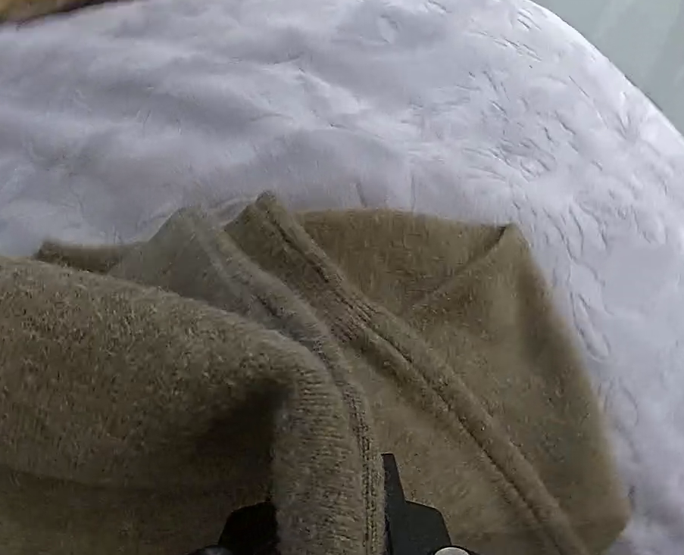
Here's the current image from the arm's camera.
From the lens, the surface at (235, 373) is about 9.7cm away.
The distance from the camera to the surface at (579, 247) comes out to 23.8cm.
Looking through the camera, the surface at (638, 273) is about 23.8cm away.
